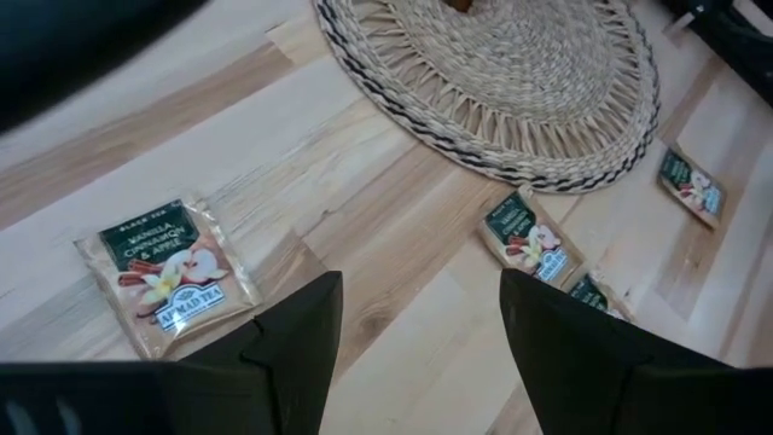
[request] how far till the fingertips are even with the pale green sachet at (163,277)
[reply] 8.8 centimeters.
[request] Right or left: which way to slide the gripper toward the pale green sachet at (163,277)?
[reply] Left.
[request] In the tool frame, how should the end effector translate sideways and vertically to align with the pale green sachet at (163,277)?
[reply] 13.1 centimeters to the left, then 4.4 centimeters down.
